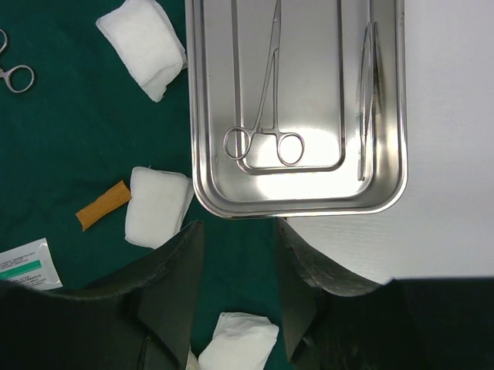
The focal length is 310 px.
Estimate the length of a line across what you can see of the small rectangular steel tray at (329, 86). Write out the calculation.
Real span ≈ 15.3 cm
Edge pixels: (190, 109), (404, 104)
Span in pixels = √((404 - 190)² + (109 - 104)²) = 214 px
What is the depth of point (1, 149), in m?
0.28
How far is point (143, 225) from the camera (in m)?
0.27
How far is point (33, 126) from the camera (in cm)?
28.2
